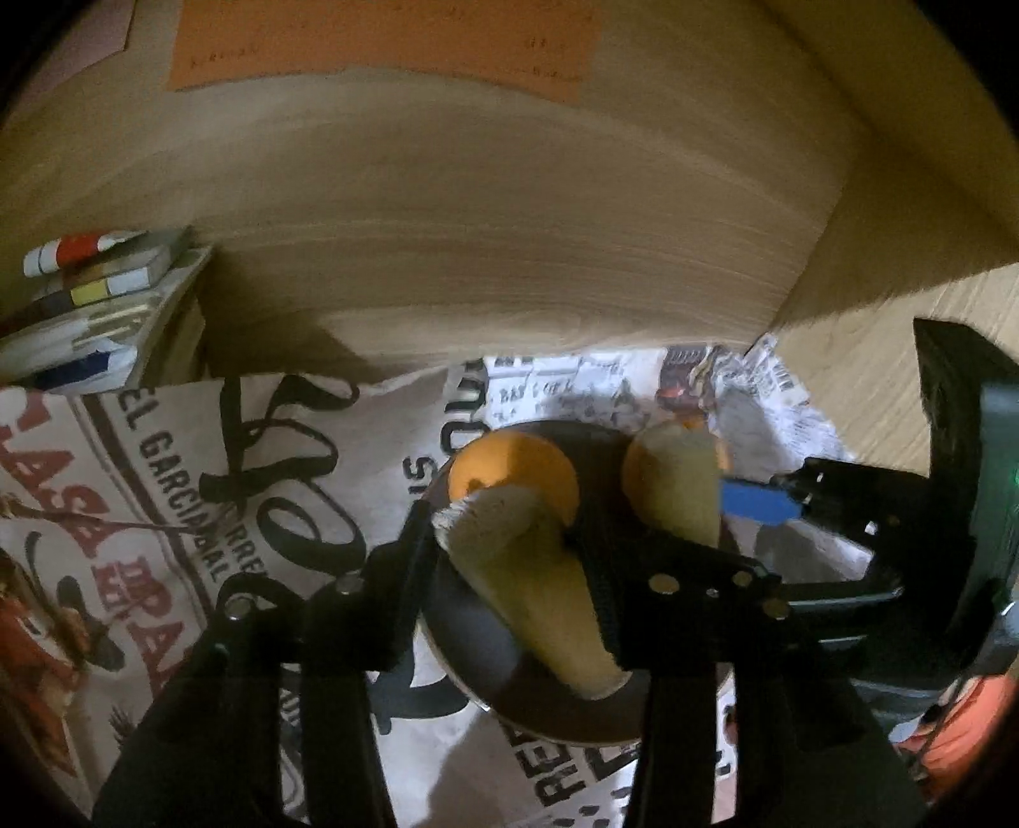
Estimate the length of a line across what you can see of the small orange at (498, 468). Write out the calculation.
True size ≈ 6.2 cm
Endpoints: (455, 459), (578, 486)
Size in pixels = sqrt((578 - 455)^2 + (486 - 459)^2) = 126 px
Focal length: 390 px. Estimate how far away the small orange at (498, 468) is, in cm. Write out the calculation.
Depth = focal length * true size / size in pixels = 390 * 6.2 / 126 = 19.2 cm
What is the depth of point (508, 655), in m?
0.149
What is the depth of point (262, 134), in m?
0.117
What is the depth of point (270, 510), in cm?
16.9
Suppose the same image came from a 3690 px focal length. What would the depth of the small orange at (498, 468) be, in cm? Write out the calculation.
Depth = focal length * true size / size in pixels = 3690 * 6.2 / 126 = 181.6 cm
